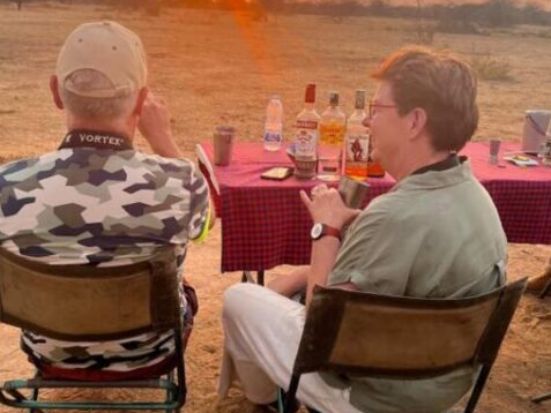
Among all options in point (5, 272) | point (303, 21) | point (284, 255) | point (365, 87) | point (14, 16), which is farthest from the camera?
point (303, 21)

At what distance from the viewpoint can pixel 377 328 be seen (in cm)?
191

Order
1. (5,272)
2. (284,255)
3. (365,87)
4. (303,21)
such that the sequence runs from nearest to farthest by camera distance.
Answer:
1. (5,272)
2. (284,255)
3. (365,87)
4. (303,21)

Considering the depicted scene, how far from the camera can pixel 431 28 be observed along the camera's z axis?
3336cm

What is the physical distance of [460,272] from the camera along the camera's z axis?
2010 mm

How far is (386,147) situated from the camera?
2.26m

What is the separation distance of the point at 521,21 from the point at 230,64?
136ft

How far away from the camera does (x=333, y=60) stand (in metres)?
19.2

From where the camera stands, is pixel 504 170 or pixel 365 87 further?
pixel 365 87

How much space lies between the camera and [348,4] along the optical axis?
57582 mm

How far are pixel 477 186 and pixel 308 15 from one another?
52396 millimetres

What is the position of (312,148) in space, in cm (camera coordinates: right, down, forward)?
(16, -25, 318)

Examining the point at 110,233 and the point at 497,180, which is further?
the point at 497,180

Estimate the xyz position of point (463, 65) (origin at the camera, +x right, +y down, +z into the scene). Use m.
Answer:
(0.53, -0.40, 2.13)

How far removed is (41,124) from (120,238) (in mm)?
7937

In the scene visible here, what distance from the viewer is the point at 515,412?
3.38 metres

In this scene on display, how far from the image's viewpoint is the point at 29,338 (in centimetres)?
232

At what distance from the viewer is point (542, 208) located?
3391mm

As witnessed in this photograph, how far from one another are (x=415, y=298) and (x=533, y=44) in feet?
100

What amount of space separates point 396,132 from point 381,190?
0.94m

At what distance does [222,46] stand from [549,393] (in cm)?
1953

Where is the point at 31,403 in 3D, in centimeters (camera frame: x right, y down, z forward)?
(-74, 59, 227)

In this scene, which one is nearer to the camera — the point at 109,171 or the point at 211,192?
the point at 109,171
